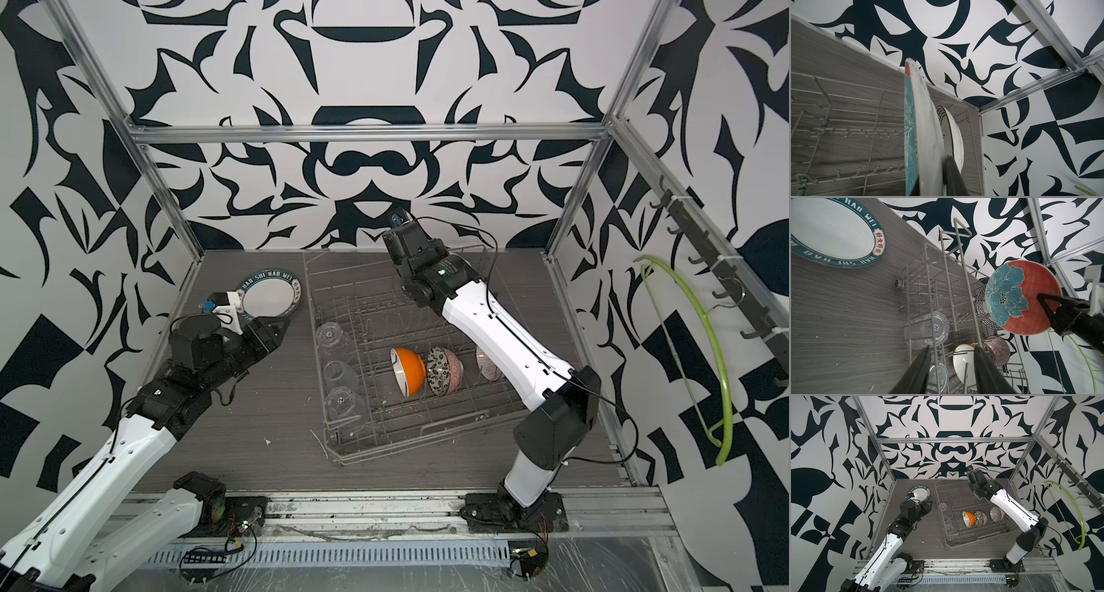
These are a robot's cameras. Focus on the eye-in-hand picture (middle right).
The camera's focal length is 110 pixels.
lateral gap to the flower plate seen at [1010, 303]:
right 21 centimetres
